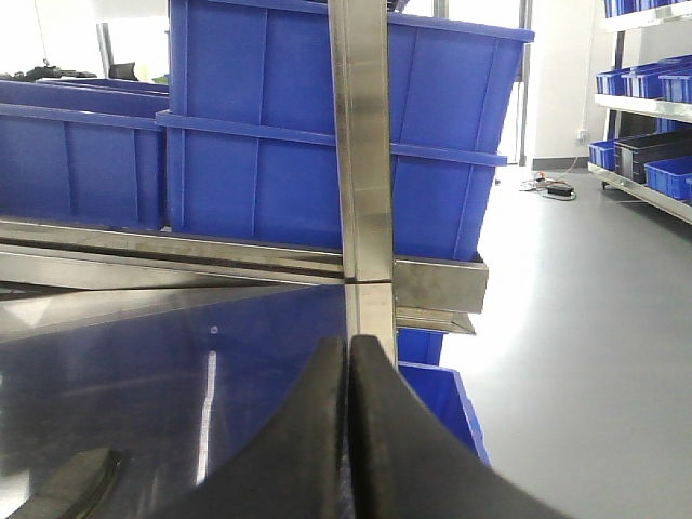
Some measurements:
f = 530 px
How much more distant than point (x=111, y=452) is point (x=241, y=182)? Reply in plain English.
Point (x=241, y=182) is 36.8 centimeters farther back.
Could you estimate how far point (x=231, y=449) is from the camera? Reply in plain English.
38.3 centimeters.
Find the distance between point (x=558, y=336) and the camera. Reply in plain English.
Approximately 239.9 centimeters.
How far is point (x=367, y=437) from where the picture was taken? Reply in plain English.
The camera is 8.1 centimeters from point (x=367, y=437).
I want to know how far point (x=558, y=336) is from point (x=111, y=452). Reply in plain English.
232.0 centimeters
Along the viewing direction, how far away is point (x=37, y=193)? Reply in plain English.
About 80.3 centimeters.
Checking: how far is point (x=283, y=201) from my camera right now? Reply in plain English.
Roughly 75.4 centimeters.
